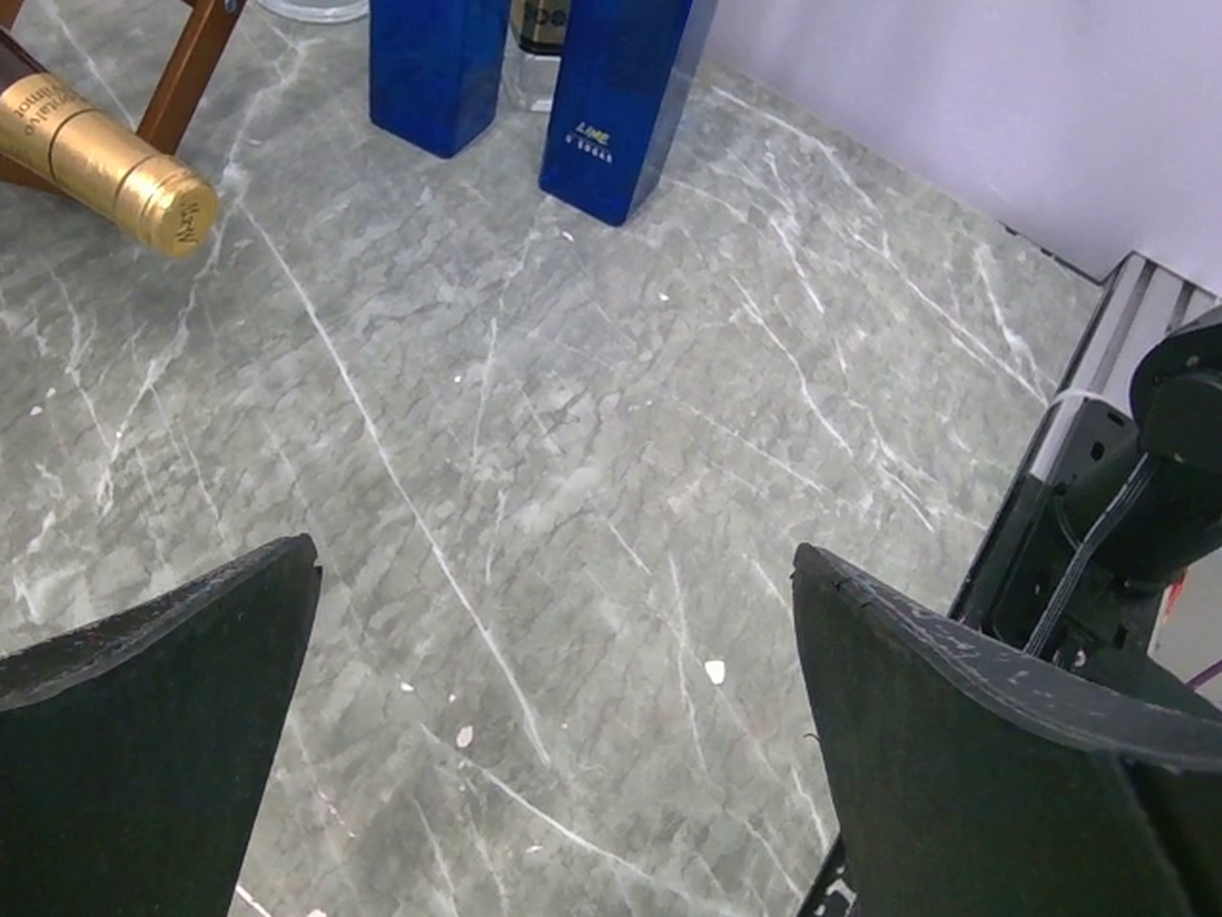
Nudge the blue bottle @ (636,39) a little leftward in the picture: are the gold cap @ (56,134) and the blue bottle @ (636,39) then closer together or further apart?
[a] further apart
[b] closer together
b
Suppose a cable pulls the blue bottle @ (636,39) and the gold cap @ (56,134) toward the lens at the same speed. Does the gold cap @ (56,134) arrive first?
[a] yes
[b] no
a
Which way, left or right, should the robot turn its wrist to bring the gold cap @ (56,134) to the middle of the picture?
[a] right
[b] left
b
